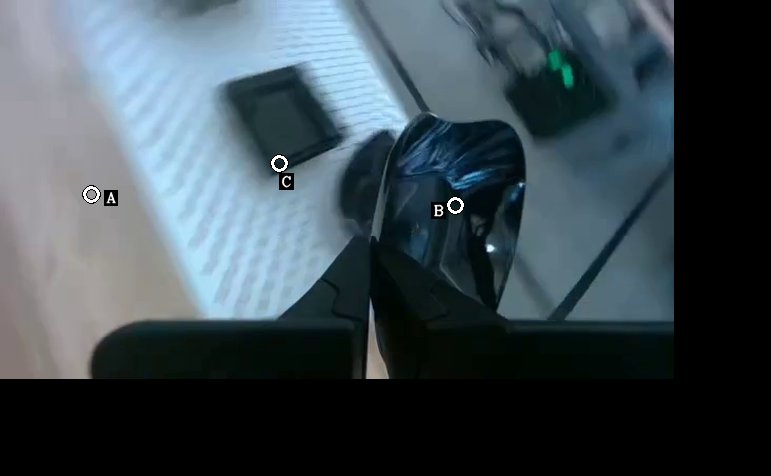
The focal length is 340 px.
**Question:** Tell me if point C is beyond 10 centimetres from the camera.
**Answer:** yes

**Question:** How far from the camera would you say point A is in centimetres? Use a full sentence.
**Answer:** From the lens, point A is about 29.0 centimetres away.

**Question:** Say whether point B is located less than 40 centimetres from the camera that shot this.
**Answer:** yes

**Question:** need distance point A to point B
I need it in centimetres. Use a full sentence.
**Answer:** Going straight from point A to point B covers 29.8 centimetres.

